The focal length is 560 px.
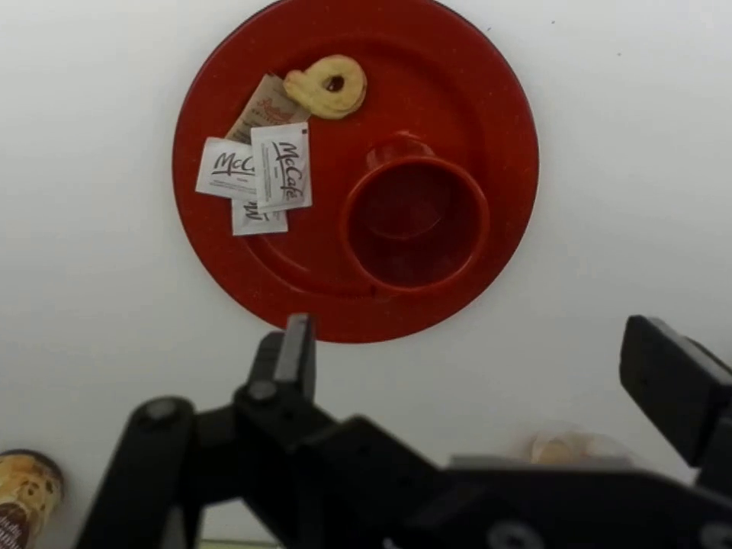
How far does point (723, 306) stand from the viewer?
0.462 m

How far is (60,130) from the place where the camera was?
403mm

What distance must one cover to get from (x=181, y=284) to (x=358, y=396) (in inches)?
7.10

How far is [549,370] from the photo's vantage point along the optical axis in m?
0.487

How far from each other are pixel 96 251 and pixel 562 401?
41.5 cm

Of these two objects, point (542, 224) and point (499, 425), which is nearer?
point (542, 224)

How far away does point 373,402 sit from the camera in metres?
0.501

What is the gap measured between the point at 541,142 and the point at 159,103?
27.5cm

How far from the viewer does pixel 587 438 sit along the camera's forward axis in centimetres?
50.9

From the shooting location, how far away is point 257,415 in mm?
109

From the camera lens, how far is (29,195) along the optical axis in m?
0.423

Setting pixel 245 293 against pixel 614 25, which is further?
pixel 245 293

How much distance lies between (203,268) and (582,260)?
30.1 centimetres

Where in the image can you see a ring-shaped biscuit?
(315, 89)

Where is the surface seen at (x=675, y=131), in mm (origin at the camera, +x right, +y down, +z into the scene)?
(222, -103, 405)

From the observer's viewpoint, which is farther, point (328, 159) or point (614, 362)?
point (614, 362)

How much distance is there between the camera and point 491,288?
0.454 metres

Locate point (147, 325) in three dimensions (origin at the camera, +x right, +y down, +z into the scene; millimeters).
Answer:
(-184, 43, 468)
